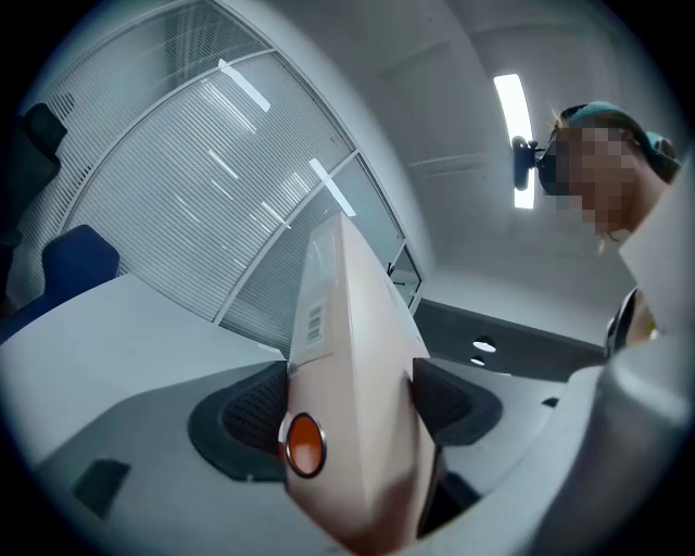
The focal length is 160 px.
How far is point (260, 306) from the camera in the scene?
3.127 feet

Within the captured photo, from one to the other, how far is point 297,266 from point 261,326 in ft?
1.515

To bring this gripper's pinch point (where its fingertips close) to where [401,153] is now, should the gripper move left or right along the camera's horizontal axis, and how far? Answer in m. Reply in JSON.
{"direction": "right", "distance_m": 0.596}

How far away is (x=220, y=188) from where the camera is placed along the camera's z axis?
673mm

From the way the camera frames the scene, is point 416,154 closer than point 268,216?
No

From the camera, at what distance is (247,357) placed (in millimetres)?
685

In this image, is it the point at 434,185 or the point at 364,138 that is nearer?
the point at 364,138

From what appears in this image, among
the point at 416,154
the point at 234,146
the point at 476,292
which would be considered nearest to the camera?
the point at 234,146

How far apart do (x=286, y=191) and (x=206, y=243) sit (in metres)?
0.549

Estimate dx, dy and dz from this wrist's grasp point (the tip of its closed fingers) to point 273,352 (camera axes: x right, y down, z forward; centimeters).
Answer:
(-48.5, 42.7, 83.7)

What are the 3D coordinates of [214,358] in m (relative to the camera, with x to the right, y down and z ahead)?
(-0.529, 0.324, 0.506)

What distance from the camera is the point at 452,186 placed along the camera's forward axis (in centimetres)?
199.8

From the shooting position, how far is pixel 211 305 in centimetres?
74.6

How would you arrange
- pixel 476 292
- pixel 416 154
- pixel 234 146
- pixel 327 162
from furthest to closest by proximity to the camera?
pixel 476 292
pixel 416 154
pixel 327 162
pixel 234 146

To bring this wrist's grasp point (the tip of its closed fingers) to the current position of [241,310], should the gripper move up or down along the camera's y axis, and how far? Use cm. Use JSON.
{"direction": "down", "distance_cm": 14.2}

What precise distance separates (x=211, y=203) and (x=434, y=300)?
2.612 metres

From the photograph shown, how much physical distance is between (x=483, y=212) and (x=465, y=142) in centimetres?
110.7

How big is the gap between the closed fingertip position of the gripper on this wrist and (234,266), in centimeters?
95.0

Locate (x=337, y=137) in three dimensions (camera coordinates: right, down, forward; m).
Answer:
(-0.081, -1.095, 1.046)

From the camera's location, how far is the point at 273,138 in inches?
30.35

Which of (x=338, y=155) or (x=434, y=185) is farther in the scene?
(x=434, y=185)

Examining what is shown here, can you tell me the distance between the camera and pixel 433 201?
86.04 inches

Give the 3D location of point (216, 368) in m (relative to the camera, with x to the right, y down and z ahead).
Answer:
(-0.487, 0.340, 0.467)

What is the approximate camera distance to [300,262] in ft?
3.554

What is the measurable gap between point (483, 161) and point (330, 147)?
191.6cm

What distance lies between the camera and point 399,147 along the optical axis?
1.495 metres

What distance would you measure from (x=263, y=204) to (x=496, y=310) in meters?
2.671
